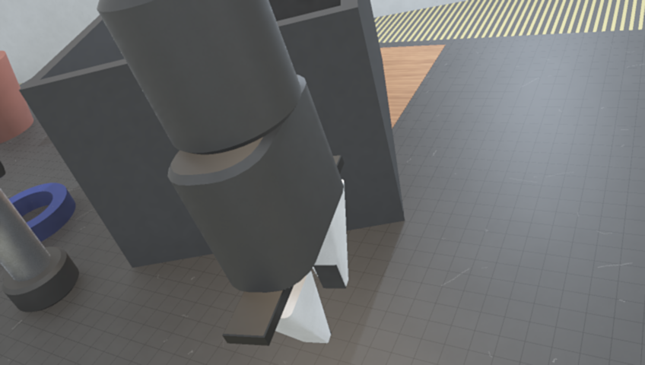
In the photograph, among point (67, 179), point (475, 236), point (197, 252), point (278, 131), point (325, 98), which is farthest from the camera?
point (67, 179)

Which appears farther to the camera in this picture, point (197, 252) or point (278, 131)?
point (197, 252)

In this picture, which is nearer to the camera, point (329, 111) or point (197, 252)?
point (329, 111)

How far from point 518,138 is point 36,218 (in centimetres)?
59.3

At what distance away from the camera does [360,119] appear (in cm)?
47.7

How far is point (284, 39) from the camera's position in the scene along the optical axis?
436mm

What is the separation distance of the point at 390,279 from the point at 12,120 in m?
0.828

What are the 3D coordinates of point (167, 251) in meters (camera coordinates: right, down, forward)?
(-0.165, 0.073, 0.579)

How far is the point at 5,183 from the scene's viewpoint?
2.798ft

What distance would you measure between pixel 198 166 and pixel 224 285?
362mm

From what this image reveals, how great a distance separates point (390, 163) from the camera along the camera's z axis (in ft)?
1.652

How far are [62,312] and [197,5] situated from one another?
1.640 feet

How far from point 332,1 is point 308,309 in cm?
65.2

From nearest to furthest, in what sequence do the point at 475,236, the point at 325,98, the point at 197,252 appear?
the point at 325,98 < the point at 475,236 < the point at 197,252

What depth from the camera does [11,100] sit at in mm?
983

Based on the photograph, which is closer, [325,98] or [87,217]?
[325,98]

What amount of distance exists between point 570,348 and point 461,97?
15.49 inches

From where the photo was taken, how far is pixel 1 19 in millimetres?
3656

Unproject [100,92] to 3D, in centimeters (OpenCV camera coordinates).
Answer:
(-19.2, -7.8, 47.0)

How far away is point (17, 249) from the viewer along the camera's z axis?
54.8 centimetres

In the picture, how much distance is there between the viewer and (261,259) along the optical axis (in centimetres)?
20.7

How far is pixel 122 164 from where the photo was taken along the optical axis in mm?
514

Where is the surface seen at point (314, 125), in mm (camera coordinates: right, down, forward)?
(-3, -24, 232)
